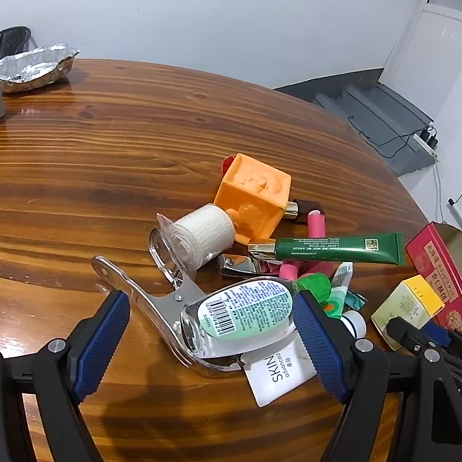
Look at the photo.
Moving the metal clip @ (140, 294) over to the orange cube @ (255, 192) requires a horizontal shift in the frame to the right.
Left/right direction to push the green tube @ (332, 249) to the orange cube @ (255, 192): left.
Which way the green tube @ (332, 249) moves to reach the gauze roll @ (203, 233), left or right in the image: left.
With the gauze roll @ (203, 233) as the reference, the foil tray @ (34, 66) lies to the left in the picture.
